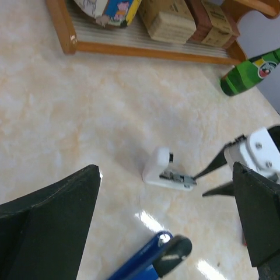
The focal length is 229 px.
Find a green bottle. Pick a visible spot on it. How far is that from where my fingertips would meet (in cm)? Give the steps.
Where the fingertips would meet: at (164, 169), depth ≈ 14.9 cm
Green bottle: at (257, 73), depth ≈ 52.9 cm
Ahead = object depth - fingertip depth = 52.9 - 14.9 = 38.0 cm
Right of the fingertips ≈ 21.9 cm
Down from the fingertips ≈ -17.5 cm
Total distance = √(ahead² + right² + down²) = √(38.0² + 21.9² + (-17.5)²) = 47.2 cm
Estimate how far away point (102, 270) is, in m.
0.311
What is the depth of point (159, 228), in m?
0.378
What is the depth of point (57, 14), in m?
0.346
